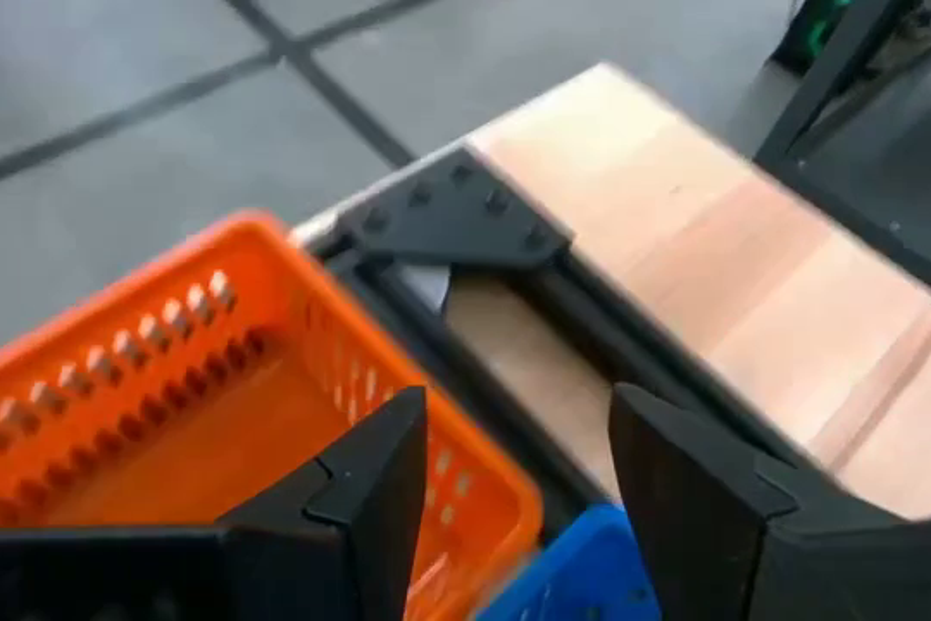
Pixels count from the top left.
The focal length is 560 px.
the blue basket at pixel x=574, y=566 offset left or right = 0.5 in to the right
